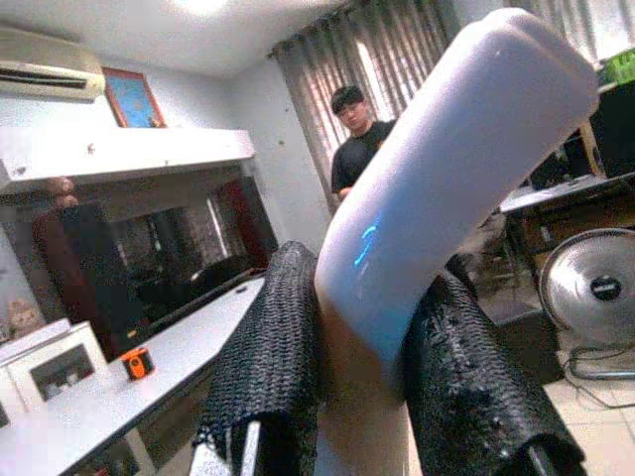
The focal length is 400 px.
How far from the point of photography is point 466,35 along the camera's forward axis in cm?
6.9

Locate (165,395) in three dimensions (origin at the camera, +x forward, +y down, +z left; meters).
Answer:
(0.988, 0.399, 0.375)

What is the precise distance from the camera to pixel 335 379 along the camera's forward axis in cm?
7.7

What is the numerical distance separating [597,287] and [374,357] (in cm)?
154.9

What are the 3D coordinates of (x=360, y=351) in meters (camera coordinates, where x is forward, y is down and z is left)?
(0.073, 0.021, -0.008)

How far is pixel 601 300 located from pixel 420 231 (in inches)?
61.73

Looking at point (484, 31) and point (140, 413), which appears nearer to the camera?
point (484, 31)

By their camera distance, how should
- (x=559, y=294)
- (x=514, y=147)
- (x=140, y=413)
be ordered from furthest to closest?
(x=559, y=294), (x=140, y=413), (x=514, y=147)

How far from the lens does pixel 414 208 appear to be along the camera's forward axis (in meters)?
0.067

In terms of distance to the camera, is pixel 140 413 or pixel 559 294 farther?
pixel 559 294

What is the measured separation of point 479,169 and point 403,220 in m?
0.015

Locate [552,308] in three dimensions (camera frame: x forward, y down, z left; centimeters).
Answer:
(142.7, 27.0, -83.5)

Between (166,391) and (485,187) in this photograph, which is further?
(166,391)

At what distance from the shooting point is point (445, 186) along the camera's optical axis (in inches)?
2.59

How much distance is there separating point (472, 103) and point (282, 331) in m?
0.047

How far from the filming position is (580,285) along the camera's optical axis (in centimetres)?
137.0

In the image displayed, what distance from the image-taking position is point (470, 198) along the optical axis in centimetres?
6.8

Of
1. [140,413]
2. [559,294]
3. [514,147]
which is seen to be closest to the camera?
[514,147]

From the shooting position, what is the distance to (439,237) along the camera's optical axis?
69 mm

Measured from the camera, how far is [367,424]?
0.078 meters

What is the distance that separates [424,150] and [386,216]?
1.3 centimetres

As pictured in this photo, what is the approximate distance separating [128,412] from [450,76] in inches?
43.75

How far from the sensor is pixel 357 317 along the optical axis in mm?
71
